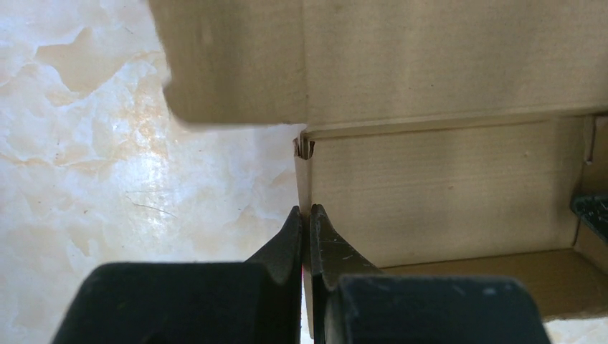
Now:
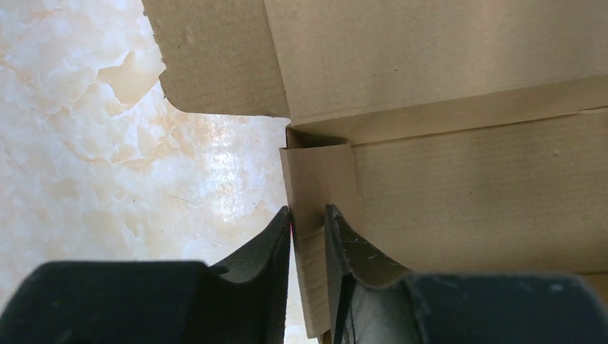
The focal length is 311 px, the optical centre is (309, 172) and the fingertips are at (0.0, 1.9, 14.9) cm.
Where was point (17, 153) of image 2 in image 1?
out of view
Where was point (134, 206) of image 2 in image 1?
[85, 217]
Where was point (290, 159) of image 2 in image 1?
[303, 162]
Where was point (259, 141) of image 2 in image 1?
[247, 139]
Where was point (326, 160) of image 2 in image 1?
[335, 161]
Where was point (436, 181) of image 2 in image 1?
[424, 175]
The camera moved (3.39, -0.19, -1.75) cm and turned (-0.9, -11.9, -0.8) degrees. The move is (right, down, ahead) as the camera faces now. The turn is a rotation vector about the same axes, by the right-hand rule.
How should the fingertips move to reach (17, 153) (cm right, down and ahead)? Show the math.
Same point in image 1: out of view, so can't triangulate
Depth ~ 22.3 cm
Right of the camera ~ -21.2 cm
Down from the camera ~ -1.4 cm
Offset = (right, down, depth) - fingertips = (-21.2, -1.4, 22.3) - (0.0, 1.9, 14.9) = (-21.2, -3.3, 7.4) cm
Between the fingers? no
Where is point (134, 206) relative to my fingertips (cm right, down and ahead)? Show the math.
Same point in image 1: (85, 217)
Lens distortion: small
Corrected for the turn = (85, 217) rotated by (0.9, 11.9, 0.8) degrees = (171, 205)
Shift in x = 171 - 134 = 37 px
Pixels from centre = 171 - 309 = -138 px
Depth = (focal length * move right - pixels from centre * move ahead) / shift = (311 * 3.39 - (-138) * (-1.75)) / 37 = (1054.29 - 241.5) / 37 = 812.79 / 37 = 22.0 cm
Right of the camera = (x - centre x) * depth / focal length = (134 - 309) * 22.0 / 311 = -12.4 cm
Down from the camera = (y - centre y) * depth / focal length = (206 - 172) * 22.0 / 311 = 2.4 cm
Offset = (right, down, depth) - fingertips = (-12.4, 2.4, 22.0) - (0.0, 1.9, 14.9) = (-12.4, 0.5, 7.1) cm
Between the fingers? no
